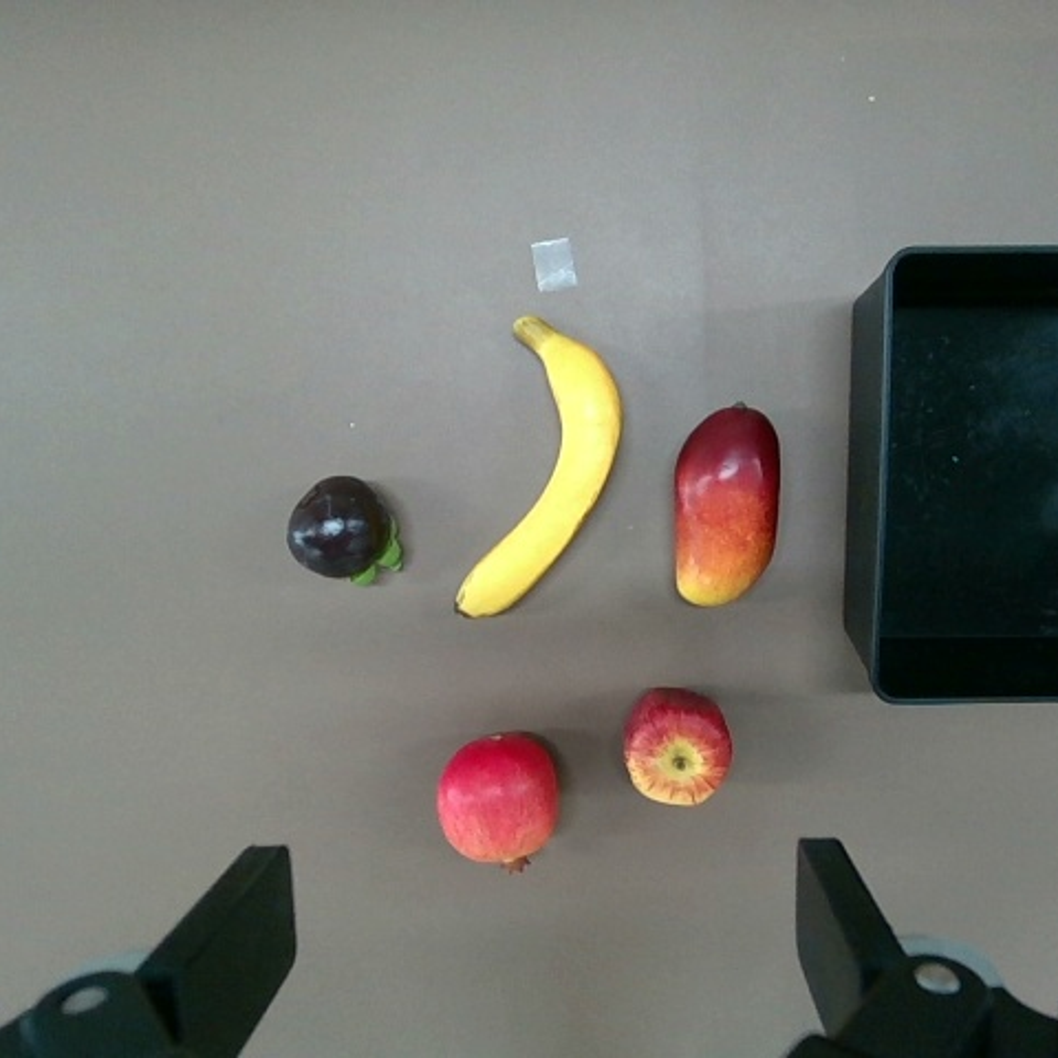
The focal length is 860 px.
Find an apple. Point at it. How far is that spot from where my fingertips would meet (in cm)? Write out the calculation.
Where the fingertips would meet: pixel (550, 861), depth ≈ 16.4 cm
Apple: pixel (677, 748), depth ≈ 51.3 cm
Forward = object depth − fingertip depth = 51.3 − 16.4 = 34.9 cm
Right of the fingertips ≈ 5.4 cm
Down from the fingertips ≈ 6.4 cm
Straight-line distance = √(forward² + right² + down²) = √(34.9² + 5.4² + 6.4²) = 35.9 cm
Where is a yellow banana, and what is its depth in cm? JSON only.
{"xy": [516, 563], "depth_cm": 52.1}
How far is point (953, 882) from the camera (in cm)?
58.3
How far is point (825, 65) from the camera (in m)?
0.508
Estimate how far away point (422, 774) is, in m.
0.580
